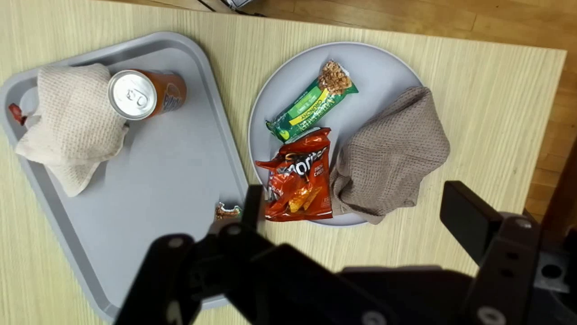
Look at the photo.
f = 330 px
relative to the white cloth at [81, 112], is the brown cloth at [392, 148] left or right in the picture?
A) right B) left
A)
Relative to the white cloth at [81, 112], tell me if the grey plate at [374, 86] is right or left in the image.
A) right B) left
A)
Which way should someone move the orange can at [169, 93] so it appears centred left-to-right in the photo, with the camera unchanged?
A) right B) left
A)
For the brown cloth at [392, 148] to reach the location of the grey tray at [167, 167], what distances along the camera's left/right, up/down and forward/back are needed?
A) 31.4 cm right, then 2.5 cm up, then 6.0 cm forward B) 31.4 cm left, then 2.5 cm up, then 6.0 cm forward C) 31.4 cm left, then 2.5 cm down, then 6.0 cm forward D) 31.4 cm right, then 2.5 cm down, then 6.0 cm forward
C)
Pretend the robot grabs the grey tray at [167, 167] and brings it to the green bar at [309, 103]. Does the gripper carry it left or right in the frame?
A) right B) left
A)
Which way across the photo must the grey tray at [167, 167] be dragged so that it reaches the red chip bag at [311, 181]? Select right or left.
A) left B) right
B)
